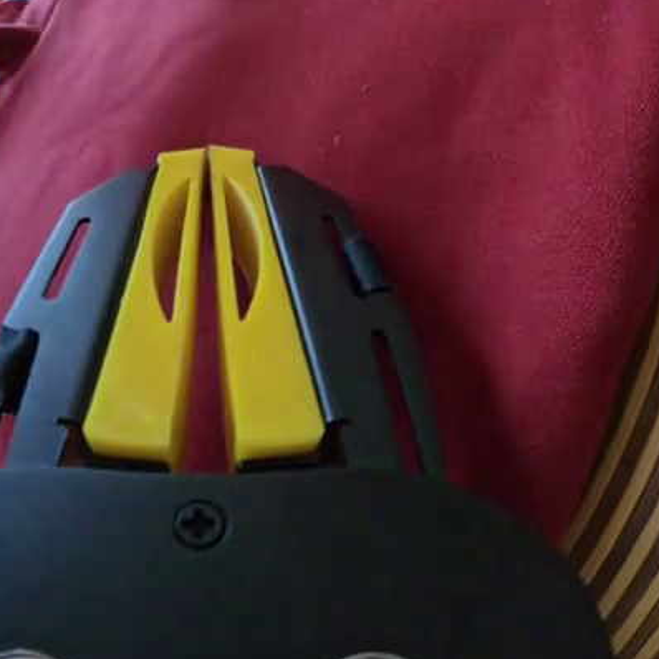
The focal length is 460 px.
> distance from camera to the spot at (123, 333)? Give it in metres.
0.073
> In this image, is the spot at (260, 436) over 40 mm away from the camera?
yes
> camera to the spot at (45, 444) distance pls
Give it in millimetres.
59
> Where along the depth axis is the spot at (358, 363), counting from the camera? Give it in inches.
3.1
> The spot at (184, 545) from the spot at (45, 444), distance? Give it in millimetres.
26
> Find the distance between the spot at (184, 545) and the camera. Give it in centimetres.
5.2
